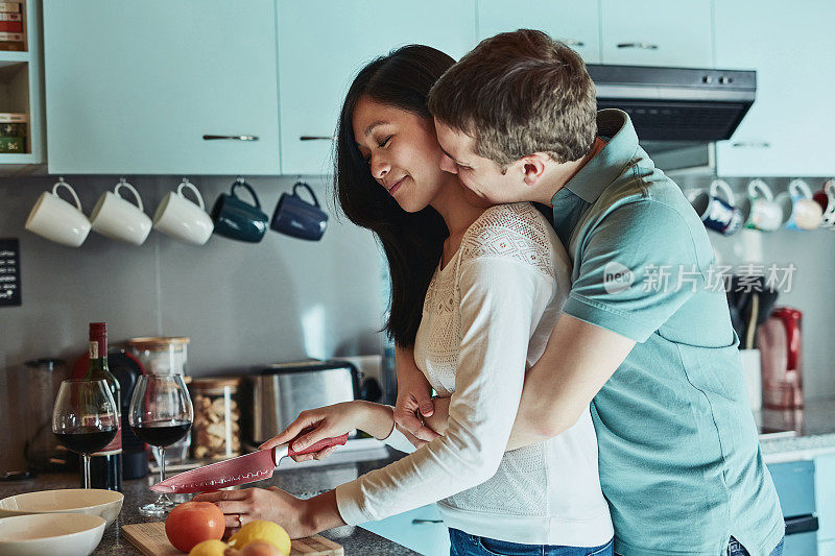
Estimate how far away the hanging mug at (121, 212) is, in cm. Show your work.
Edges: (97, 201), (152, 228)
Physical size ≈ 14.8 cm
Apparent size = sqrt((152 - 97)^2 + (228 - 201)^2) = 61 px
Focal length ≈ 870 px
Distance = focal length * physical size / apparent size = 870 * 14.8 / 61 = 211.1 cm
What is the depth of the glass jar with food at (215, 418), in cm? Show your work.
Edges: (216, 377), (217, 459)
Physical size ≈ 21.1 cm
Apparent size = sqrt((217 - 216)^2 + (459 - 377)^2) = 82 px
Distance = focal length * physical size / apparent size = 870 * 21.1 / 82 = 223.9 cm
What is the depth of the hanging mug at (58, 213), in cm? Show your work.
Edges: (63, 179), (35, 234)
Physical size ≈ 14.8 cm
Apparent size = sqrt((63 - 35)^2 + (234 - 179)^2) = 62 px
Distance = focal length * physical size / apparent size = 870 * 14.8 / 62 = 207.7 cm
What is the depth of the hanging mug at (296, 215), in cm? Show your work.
Edges: (300, 181), (300, 240)
Physical size ≈ 15.5 cm
Apparent size = 240 - 181 = 59 px
Distance = focal length * physical size / apparent size = 870 * 15.5 / 59 = 228.6 cm
